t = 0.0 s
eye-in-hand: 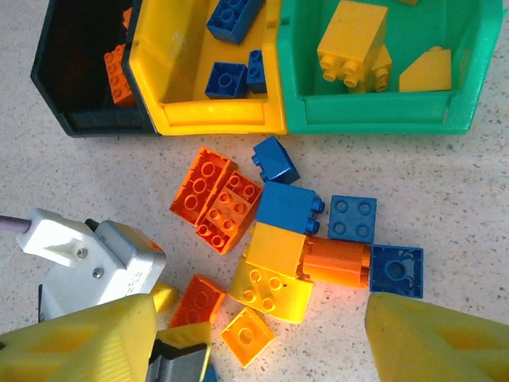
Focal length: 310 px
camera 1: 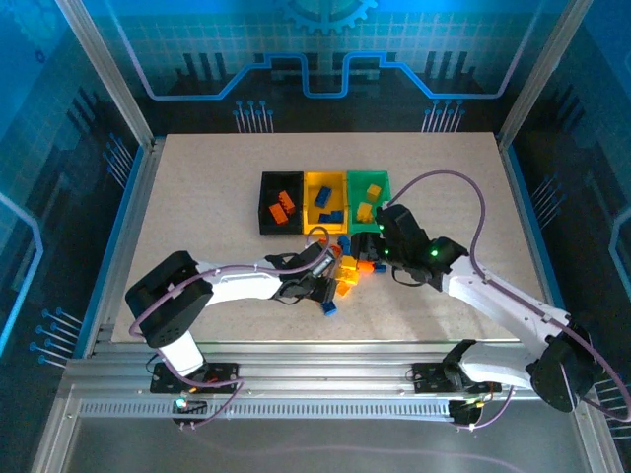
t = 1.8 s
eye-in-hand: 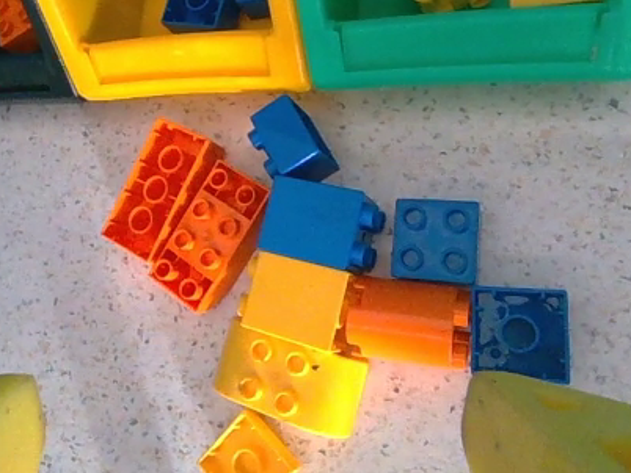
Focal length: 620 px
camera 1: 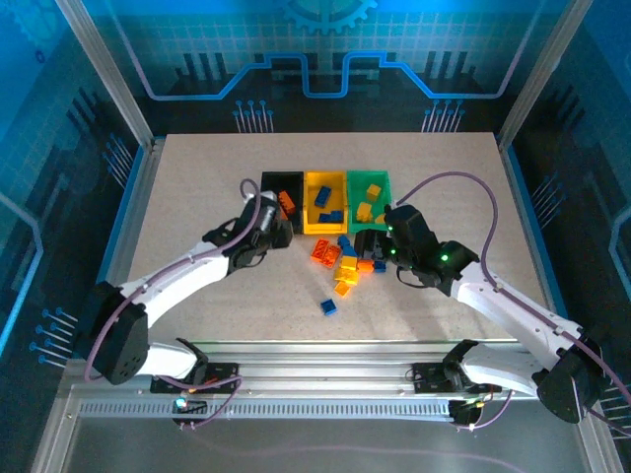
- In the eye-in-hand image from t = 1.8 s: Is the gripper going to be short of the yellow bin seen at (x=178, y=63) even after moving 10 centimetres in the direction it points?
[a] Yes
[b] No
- [a] Yes
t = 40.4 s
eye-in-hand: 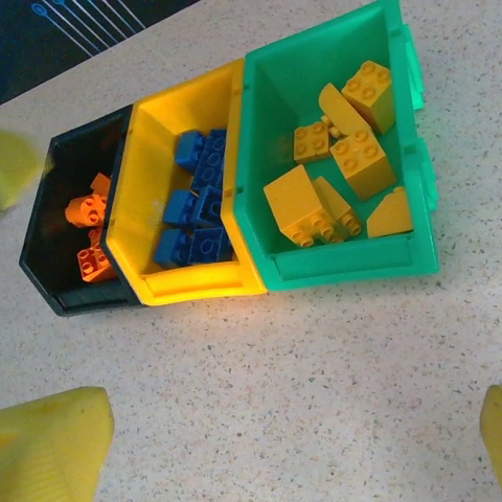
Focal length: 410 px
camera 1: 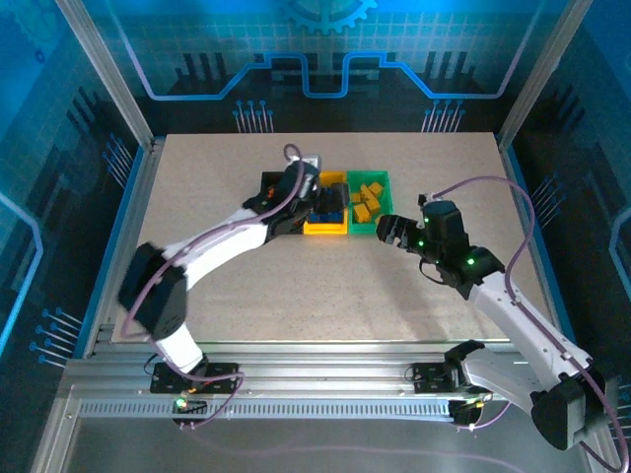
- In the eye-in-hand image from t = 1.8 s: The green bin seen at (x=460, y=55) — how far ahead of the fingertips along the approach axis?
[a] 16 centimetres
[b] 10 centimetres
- [a] 16 centimetres
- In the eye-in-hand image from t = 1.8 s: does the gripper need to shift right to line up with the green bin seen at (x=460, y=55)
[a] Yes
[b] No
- [a] Yes
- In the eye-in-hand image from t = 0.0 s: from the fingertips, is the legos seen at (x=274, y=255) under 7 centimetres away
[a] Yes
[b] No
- [b] No
